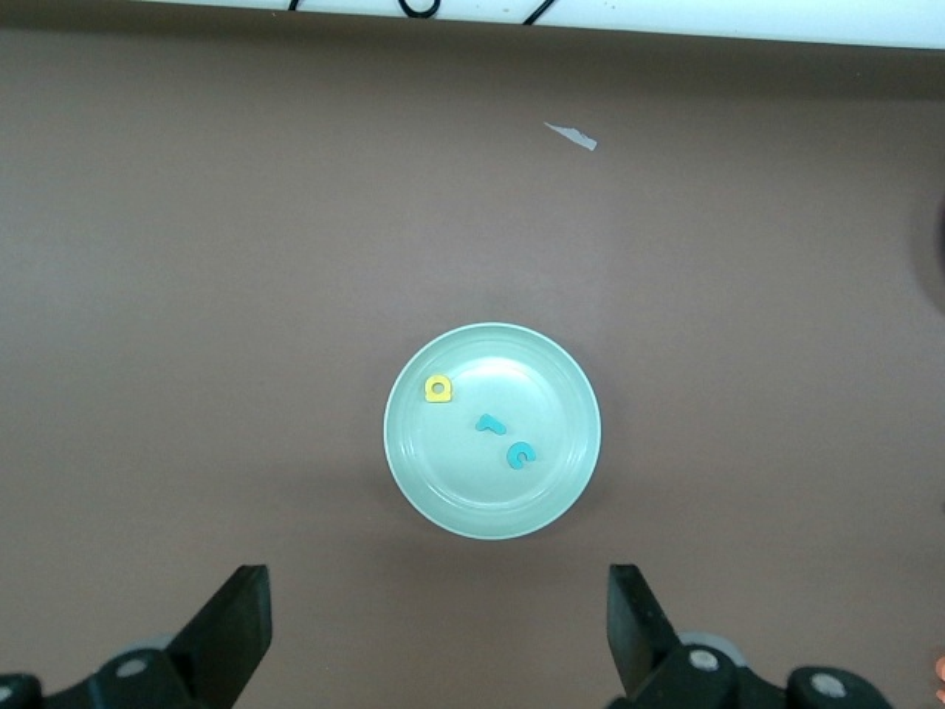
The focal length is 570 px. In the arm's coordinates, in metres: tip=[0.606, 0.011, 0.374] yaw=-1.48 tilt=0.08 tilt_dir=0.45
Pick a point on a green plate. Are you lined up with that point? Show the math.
Green plate: at (493, 461)
Where the gripper would land: (478, 420)
Error right in the image: about 0.014 m
Error up in the image: about -0.038 m
Image right, in the arm's axes = (cos(yaw), sin(yaw)) = (cos(-1.48), sin(-1.48)) = (0.091, -0.996)
Image up, in the arm's axes = (-sin(yaw), cos(yaw)) = (0.996, 0.091)
Move = error right * image right + error up * image up = 0.014 * (0.091, -0.996) + (-0.038) * (0.996, 0.091) = (-0.037, -0.017) m
New position = tip + move = (0.606, 0.011) + (-0.037, -0.017) = (0.569, -0.006) m
Length of the move = sqrt((-0.037)^2 + (-0.017)^2) = 0.041 m
Lined up (within 0.02 m)? 0.041 >= 0.02, so no
